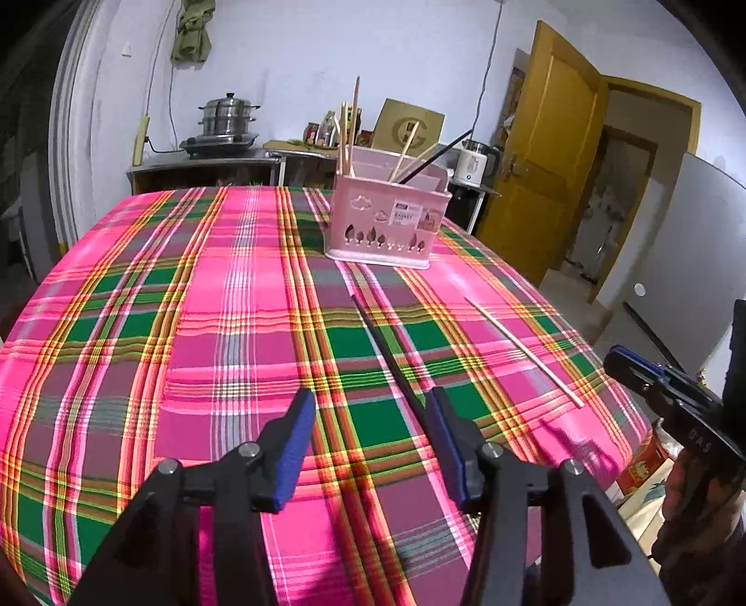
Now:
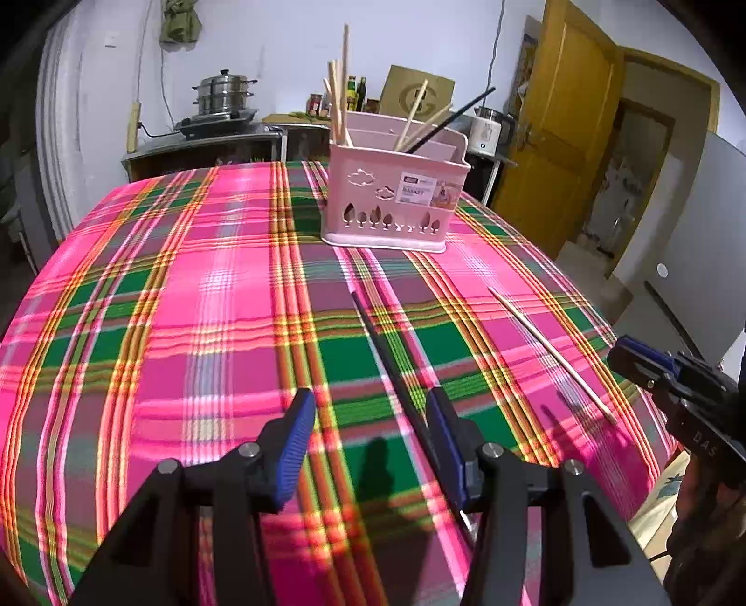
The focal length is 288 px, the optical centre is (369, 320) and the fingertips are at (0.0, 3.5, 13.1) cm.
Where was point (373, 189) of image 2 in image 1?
[370, 213]
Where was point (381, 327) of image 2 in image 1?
[376, 321]
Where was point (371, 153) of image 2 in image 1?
[370, 183]
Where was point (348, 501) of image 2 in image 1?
[353, 446]
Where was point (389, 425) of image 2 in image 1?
[384, 391]
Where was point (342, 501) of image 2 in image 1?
[349, 446]
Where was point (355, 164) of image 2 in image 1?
[356, 191]
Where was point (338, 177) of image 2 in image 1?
[342, 202]
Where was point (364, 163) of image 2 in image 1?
[364, 191]
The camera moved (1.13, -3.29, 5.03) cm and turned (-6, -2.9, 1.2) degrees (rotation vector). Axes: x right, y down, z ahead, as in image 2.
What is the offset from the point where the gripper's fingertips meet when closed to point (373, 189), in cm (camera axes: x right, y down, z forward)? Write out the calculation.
In image 1: (370, 213)
Lens distortion: too large to triangulate
Depth ≈ 26.4 cm
Right of the camera ≈ 0.4 cm
Down from the camera ≈ -13.0 cm
Offset = (right, down, depth) - fingertips = (0.4, -13.0, 26.4) - (0.0, 3.5, 13.1) = (0.4, -16.5, 13.3) cm
Between the fingers? no
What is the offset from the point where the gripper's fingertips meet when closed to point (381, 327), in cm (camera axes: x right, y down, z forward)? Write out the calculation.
In image 1: (376, 321)
Lens distortion: small
With the camera's turn undone = (376, 321) rotated by (6, 2.9, -1.2) degrees = (390, 290)
Disparity in y = 290 - 327 = -37 px
Pixels from centre = 290 - 320 = -30 px
Depth = (focal length × move down - pixels from centre × move ahead) / disparity = (288 × (-3.29) - (-30) × 5.03) / (-37) = (-947.52 - (-150.9)) / (-37) = -796.62 / (-37) = 21.5 cm
Right of the camera = (x - centre x) × depth / focal length = (381 - 369) × 21.5 / 288 = 0.9 cm
Down from the camera = (y - centre y) × depth / focal length = (327 - 320) × 21.5 / 288 = 0.5 cm
Offset = (right, down, depth) - fingertips = (0.9, 0.5, 21.5) - (0.0, 3.5, 13.1) = (0.9, -3.0, 8.4) cm
Between the fingers? no
